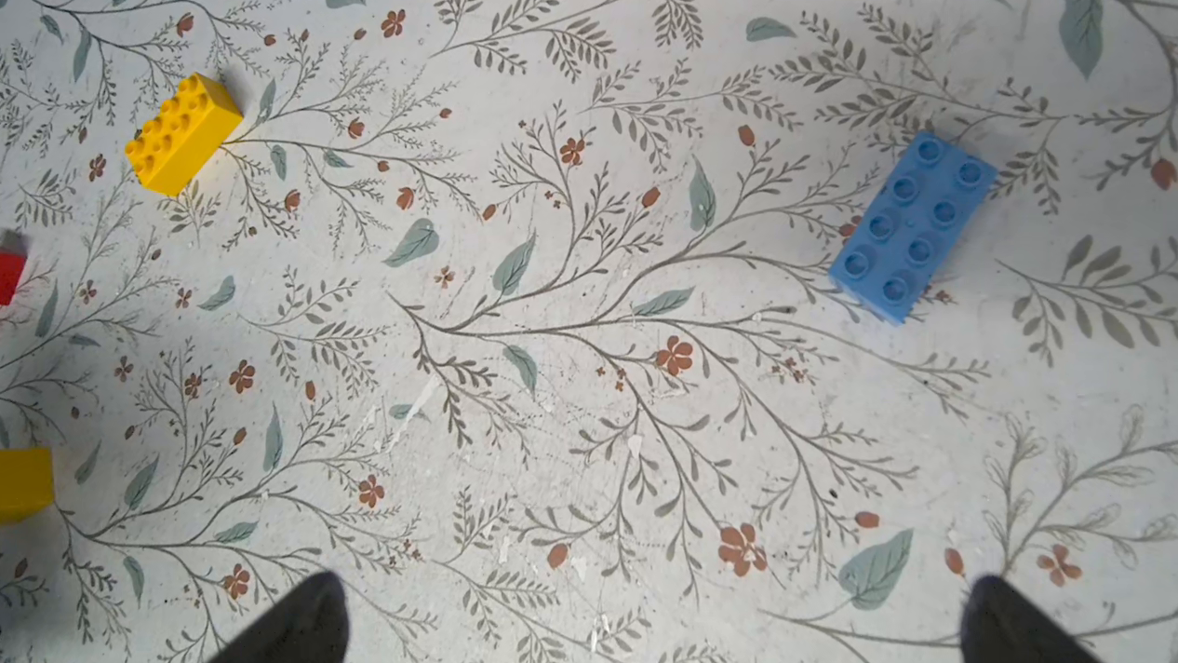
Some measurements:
Operator: If the light blue brick seen at (916, 227) tows the long yellow brick seen at (182, 134) behind it, which way is the pair heading in the image, right or left? Return JSON.
Robot: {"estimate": "right"}
Operator: If the aim is to nudge the light blue brick seen at (916, 227) so it ends up further from the long yellow brick seen at (182, 134), should the gripper contact the light blue brick seen at (916, 227) on its right or left side from the camera's perspective? Return JSON.
Robot: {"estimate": "left"}
Operator: Would an on-camera flash light the light blue brick seen at (916, 227) less strongly than the long yellow brick seen at (182, 134)? Return JSON.
Robot: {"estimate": "no"}
Operator: Dragging both straight at the camera, does the long yellow brick seen at (182, 134) reach it before the light blue brick seen at (916, 227)? Return JSON.
Robot: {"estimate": "no"}
